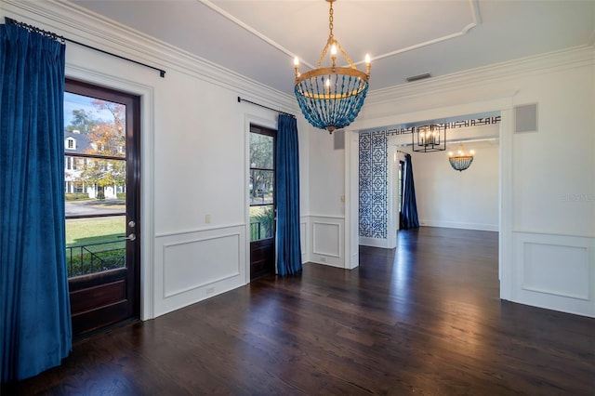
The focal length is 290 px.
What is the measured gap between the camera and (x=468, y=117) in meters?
4.07

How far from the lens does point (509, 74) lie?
3686 millimetres

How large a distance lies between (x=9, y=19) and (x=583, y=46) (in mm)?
5548

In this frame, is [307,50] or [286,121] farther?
[286,121]

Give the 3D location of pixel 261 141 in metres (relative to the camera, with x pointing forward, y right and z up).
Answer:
(4.68, -0.59, 0.92)

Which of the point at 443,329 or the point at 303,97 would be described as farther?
the point at 443,329

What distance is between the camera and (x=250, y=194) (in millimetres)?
4488

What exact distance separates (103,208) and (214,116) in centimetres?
174

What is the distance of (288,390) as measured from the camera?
2.06m

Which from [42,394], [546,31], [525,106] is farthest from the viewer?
[525,106]

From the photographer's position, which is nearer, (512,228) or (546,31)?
(546,31)

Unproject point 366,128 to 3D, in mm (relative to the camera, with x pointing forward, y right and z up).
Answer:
(4922, 1192, 1192)

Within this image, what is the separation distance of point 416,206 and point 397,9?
903 cm

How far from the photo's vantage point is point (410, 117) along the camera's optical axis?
4.38 metres

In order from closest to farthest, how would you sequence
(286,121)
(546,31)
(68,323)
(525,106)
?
(68,323), (546,31), (525,106), (286,121)

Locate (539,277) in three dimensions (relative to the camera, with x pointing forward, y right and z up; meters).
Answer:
(3.56, 3.01, -0.99)

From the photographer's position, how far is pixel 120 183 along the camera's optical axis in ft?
9.98

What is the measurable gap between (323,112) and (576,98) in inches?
130

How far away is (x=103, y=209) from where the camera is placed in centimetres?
290

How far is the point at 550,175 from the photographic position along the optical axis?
3467 millimetres

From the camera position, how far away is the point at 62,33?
2.54 meters

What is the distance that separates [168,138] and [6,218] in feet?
5.28

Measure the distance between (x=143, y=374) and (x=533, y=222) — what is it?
14.8ft
